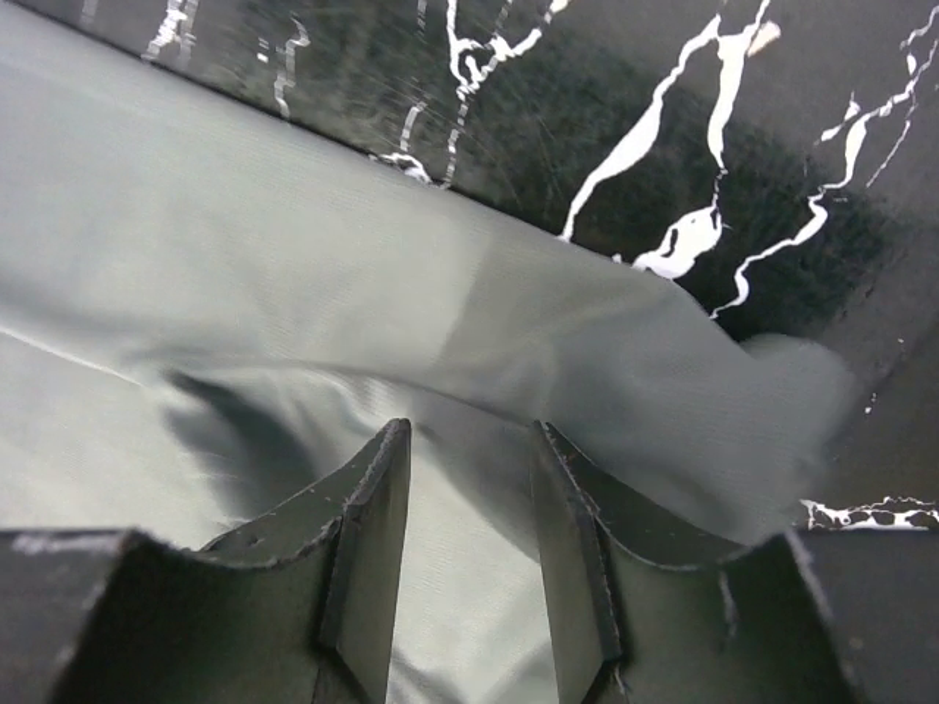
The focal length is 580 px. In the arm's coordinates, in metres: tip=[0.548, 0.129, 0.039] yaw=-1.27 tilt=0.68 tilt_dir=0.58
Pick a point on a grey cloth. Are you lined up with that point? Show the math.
Grey cloth: at (232, 294)
Where the gripper would land if lowered vertically: (487, 404)
Gap right in the picture: about -0.083 m
Gap up in the picture: about 0.032 m
Picture right, in the arm's axes = (cos(yaw), sin(yaw)) = (cos(-1.27), sin(-1.27)) = (0.296, -0.955)
Picture up, in the arm's axes = (-sin(yaw), cos(yaw)) = (0.955, 0.296)
Move = gap right * picture right + gap up * picture up = -0.083 * (0.296, -0.955) + 0.032 * (0.955, 0.296) = (0.006, 0.089) m
Goal = tip + move = (0.548, 0.129) + (0.006, 0.089) = (0.554, 0.218) m
Distance to move = sqrt(0.006^2 + 0.089^2) = 0.089 m
Lined up (within 0.02 m)? 0.089 >= 0.02, so no
